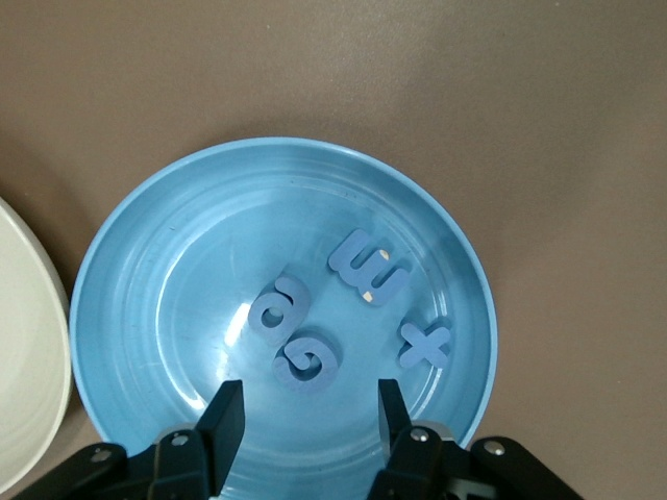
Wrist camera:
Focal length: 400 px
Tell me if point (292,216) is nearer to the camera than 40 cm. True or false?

true

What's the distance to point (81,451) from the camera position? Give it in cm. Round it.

11 cm.

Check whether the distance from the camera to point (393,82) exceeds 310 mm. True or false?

false

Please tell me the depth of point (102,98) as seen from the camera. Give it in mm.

Depth: 191 mm.

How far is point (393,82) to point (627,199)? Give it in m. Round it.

Best guess: 0.13 m.

